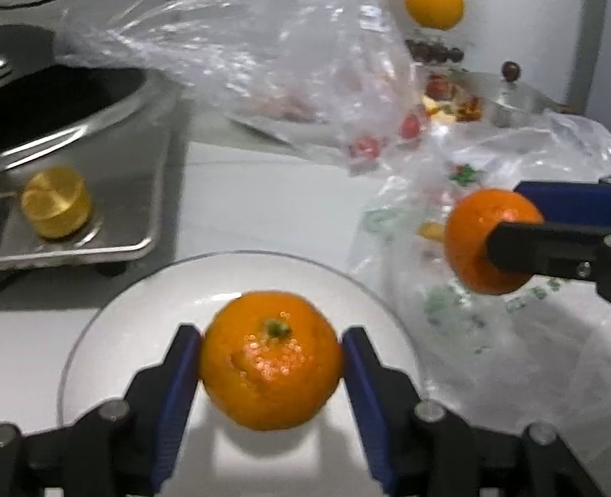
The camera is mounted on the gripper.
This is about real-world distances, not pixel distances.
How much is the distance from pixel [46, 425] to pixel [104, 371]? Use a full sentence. The direct distance between pixel [46, 425] and pixel [104, 371] works out to 54 millimeters.
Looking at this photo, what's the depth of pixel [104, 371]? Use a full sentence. The camera depth at pixel [104, 371] is 179 millimeters.
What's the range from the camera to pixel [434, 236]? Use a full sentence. The z-distance from the camera to pixel [434, 236] is 279 millimeters.
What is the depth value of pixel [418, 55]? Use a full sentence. The estimated depth of pixel [418, 55] from the camera is 560 millimeters.
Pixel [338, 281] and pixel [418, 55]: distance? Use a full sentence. A string stretched from pixel [338, 281] to pixel [418, 55] would measure 497 millimeters.
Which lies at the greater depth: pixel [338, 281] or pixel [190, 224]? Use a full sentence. Looking at pixel [338, 281] and pixel [190, 224], the one further back is pixel [190, 224].
